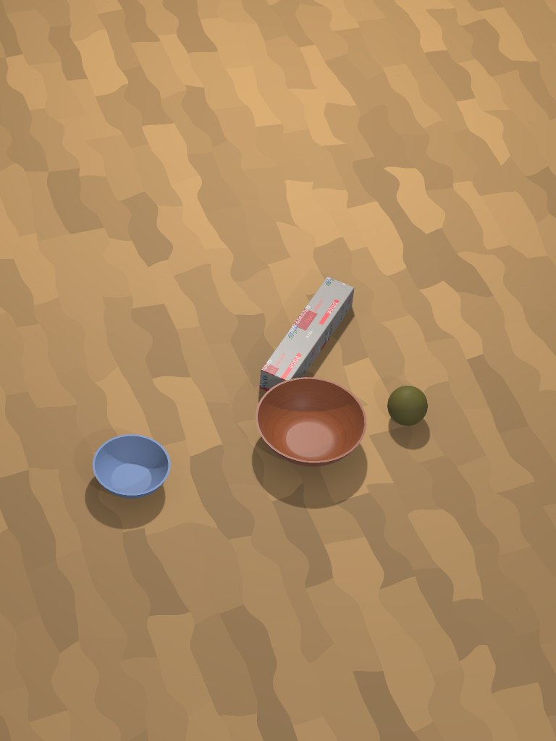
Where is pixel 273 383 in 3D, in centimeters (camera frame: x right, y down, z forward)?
(-0.7, 1.9, 258.0)

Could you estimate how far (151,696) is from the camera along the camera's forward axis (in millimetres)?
2258

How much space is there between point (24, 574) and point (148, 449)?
9.87 inches

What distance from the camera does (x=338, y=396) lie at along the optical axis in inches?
100.61

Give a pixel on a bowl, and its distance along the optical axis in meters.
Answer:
(131, 465), 2.489 meters

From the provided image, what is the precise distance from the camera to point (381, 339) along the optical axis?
2.68 metres

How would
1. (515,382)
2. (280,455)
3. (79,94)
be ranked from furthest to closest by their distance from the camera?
(79,94), (515,382), (280,455)

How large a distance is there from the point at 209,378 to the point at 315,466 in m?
0.23

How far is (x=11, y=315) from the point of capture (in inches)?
104.87

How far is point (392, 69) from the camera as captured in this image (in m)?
3.09

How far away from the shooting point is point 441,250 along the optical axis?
9.225 ft

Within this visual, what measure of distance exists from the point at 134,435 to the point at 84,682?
1.231 feet

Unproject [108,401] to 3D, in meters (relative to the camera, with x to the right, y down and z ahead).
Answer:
(-0.238, 0.043, 2.568)

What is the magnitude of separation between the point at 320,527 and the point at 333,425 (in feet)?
0.57

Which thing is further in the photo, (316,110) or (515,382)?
(316,110)

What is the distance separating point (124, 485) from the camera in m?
2.47

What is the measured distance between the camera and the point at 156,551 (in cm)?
240.3

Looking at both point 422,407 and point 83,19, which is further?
point 83,19
